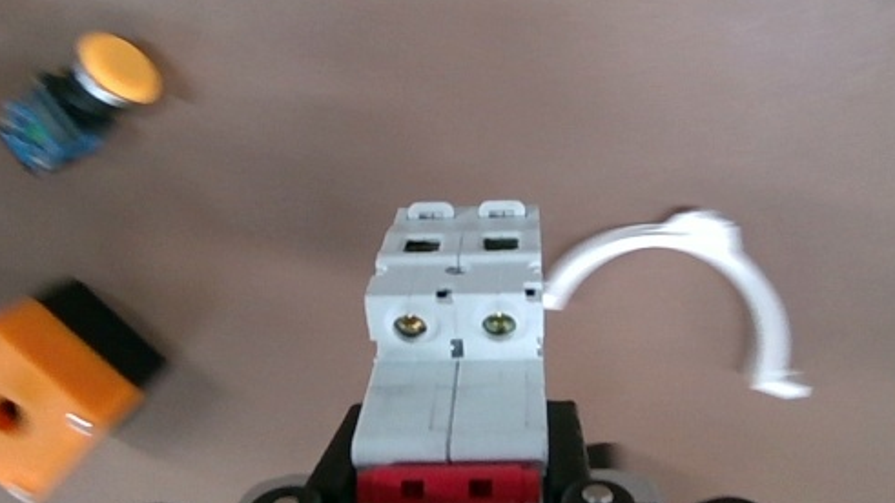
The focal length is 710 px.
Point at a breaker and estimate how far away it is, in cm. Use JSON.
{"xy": [449, 456], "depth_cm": 12.4}
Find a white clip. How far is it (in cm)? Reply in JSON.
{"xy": [704, 234], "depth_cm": 34.5}
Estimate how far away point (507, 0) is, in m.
0.343
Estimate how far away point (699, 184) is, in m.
0.353
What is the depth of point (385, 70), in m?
0.358
